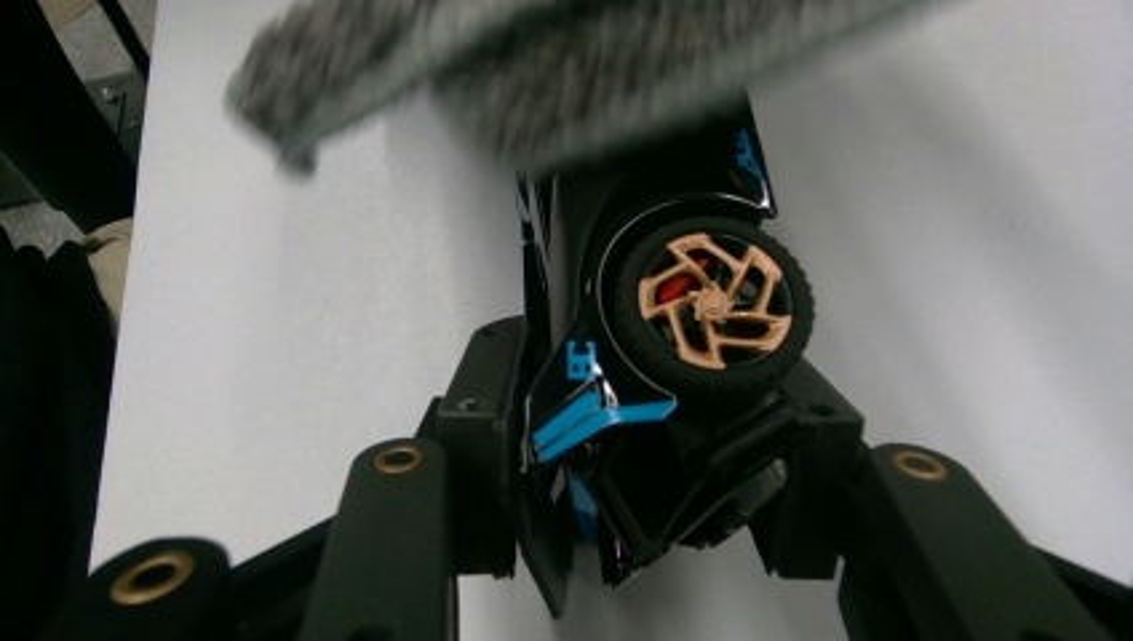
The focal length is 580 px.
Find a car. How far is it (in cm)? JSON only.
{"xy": [672, 300], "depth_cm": 6.8}
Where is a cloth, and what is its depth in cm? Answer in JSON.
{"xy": [567, 78], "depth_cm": 8.0}
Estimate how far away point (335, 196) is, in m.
0.160
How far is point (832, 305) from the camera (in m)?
0.135
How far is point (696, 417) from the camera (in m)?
0.067
